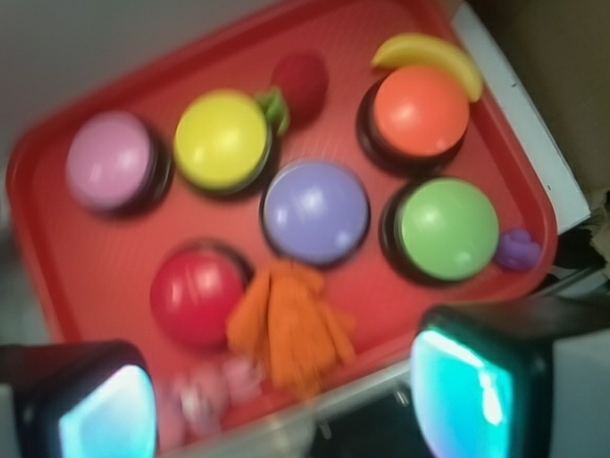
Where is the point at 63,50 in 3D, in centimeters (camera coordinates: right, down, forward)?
(-18.9, -14.2, 24.7)

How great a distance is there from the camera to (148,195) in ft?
0.90

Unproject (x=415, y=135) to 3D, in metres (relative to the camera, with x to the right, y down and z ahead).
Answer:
(0.080, -0.068, 0.252)

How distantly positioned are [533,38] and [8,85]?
438 mm

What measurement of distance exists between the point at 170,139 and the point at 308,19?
0.535 ft

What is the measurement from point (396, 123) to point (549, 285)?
18.0 centimetres

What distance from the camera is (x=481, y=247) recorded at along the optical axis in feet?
0.80

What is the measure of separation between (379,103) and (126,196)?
209 millimetres

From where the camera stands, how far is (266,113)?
0.26 metres

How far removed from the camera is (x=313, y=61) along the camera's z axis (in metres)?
0.26

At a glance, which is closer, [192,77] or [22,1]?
[22,1]

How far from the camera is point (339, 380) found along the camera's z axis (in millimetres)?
252

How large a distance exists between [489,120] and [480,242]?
0.351 feet

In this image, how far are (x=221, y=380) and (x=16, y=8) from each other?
30.4 cm

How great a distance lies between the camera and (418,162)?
263 mm

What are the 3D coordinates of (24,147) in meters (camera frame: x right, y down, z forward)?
(-0.255, -0.075, 0.285)

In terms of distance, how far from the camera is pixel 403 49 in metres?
0.28

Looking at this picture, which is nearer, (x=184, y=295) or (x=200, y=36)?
(x=184, y=295)

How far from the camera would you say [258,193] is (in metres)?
0.28

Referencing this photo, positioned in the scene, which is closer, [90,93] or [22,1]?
[22,1]

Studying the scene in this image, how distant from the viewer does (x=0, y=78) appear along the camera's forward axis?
0.783 ft
